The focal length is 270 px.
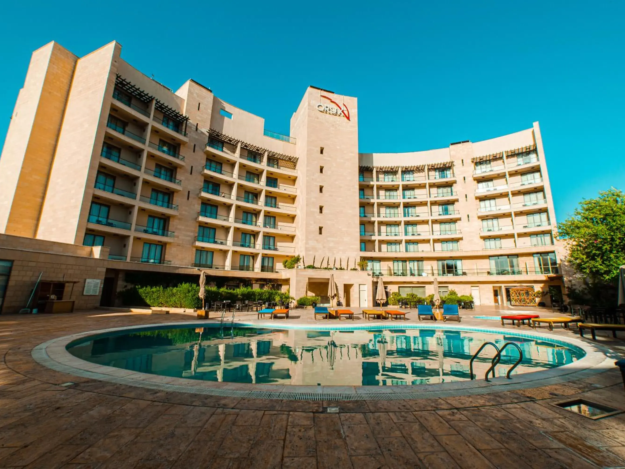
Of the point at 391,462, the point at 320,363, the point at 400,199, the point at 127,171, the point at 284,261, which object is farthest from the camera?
the point at 400,199

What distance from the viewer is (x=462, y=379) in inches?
262

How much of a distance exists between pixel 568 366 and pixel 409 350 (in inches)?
182

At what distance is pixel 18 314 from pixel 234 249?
655 inches

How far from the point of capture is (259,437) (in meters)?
3.10

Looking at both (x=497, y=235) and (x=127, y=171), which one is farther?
(x=497, y=235)

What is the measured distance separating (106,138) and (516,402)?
3066 cm

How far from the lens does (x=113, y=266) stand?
21.2 meters

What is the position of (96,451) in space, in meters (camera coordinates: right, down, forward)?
(-2.16, 2.19, 2.82)

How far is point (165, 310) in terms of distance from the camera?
754 inches

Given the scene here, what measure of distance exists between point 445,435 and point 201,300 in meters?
18.9

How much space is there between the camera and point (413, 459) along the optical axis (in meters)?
2.65

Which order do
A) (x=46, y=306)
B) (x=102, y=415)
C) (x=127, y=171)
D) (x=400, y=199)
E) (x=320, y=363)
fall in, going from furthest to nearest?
(x=400, y=199) > (x=127, y=171) > (x=46, y=306) > (x=320, y=363) > (x=102, y=415)

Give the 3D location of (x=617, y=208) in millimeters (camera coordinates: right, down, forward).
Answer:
(22483, -1924, 19413)

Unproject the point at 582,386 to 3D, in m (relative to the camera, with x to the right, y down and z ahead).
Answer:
(4.95, 2.77, 4.84)

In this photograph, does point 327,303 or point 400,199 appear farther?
point 400,199

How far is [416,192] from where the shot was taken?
3876 cm

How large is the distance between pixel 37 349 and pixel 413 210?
3836cm

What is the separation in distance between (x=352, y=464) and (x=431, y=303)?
25.6m

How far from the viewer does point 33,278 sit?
16185 millimetres

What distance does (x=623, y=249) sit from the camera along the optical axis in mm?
18389

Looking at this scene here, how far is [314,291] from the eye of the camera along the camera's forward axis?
94.0ft

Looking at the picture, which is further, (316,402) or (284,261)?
(284,261)
